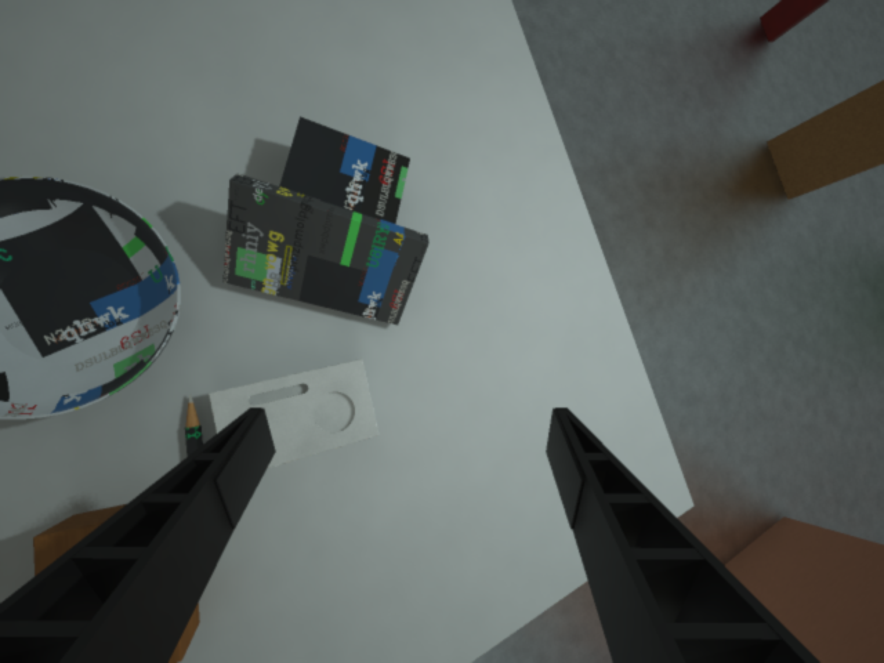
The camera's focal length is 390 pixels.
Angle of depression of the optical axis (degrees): 70
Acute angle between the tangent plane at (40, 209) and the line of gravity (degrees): 45
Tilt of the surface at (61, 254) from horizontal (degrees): 3
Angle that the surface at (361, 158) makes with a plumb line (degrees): 90
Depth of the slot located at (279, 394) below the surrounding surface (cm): 0.5
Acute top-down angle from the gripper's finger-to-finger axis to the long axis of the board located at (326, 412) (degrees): 14
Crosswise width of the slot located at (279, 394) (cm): 0.7
